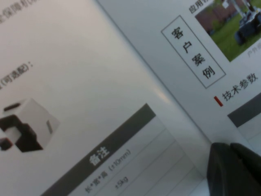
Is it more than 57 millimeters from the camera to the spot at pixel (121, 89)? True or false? true
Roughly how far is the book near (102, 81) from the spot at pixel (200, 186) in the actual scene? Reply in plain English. From the book near (102, 81) to the spot at pixel (200, 186) it is 69 millimeters.
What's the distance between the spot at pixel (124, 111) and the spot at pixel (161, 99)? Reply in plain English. The spot at pixel (161, 99) lies at a distance from the spot at pixel (124, 111) of about 19 millimeters.
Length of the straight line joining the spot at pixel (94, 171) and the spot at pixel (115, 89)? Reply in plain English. The estimated distance from the spot at pixel (115, 89) to the spot at pixel (94, 171) is 39 millimeters.
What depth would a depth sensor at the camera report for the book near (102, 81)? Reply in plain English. The camera is separated from the book near (102, 81) by 115 millimeters.
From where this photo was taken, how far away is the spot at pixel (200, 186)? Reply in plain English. The spot at pixel (200, 186) sits 120 millimeters from the camera.
